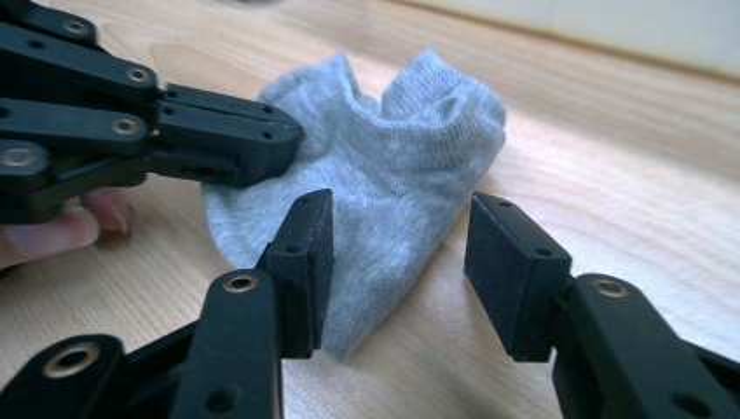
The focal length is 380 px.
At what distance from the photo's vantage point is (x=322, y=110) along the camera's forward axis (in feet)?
0.34

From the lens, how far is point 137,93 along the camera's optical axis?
0.11 metres

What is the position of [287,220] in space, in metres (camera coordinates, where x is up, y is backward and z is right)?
(-0.002, -0.079, -0.017)

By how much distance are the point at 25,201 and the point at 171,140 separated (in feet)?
0.11

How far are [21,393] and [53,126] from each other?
6.3cm

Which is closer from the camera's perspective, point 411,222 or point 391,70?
point 411,222

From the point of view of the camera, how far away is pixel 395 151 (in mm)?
92

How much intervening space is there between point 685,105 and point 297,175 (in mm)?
130

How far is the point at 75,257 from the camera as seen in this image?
0.471ft

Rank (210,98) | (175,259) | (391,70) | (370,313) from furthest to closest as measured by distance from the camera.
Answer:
(391,70)
(175,259)
(210,98)
(370,313)

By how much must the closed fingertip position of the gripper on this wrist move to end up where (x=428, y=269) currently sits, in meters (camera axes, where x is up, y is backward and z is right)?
(-0.009, -0.001, 0.009)

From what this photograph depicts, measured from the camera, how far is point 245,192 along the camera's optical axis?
0.11 metres

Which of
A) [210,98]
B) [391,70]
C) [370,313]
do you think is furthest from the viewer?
[391,70]

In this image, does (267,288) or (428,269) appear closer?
(267,288)

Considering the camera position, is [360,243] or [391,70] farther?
[391,70]

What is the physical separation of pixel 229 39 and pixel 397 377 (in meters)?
0.19

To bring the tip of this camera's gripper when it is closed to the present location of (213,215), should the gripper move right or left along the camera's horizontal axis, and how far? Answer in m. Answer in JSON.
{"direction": "left", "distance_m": 0.051}

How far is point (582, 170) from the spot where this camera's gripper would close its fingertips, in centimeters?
6.4

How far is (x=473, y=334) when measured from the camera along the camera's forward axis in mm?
102

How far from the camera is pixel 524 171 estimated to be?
0.12 m

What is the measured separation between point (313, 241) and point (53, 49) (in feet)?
0.30

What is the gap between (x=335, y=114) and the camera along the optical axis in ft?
0.34

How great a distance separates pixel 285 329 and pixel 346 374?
0.132 ft

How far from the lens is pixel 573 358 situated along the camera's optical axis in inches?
2.48

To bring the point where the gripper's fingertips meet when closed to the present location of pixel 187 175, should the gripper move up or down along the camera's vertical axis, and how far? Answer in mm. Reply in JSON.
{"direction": "up", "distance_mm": 18}

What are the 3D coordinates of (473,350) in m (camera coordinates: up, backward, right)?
(-0.037, -0.100, 0.028)

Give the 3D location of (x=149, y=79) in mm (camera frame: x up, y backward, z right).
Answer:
(38, -109, -63)
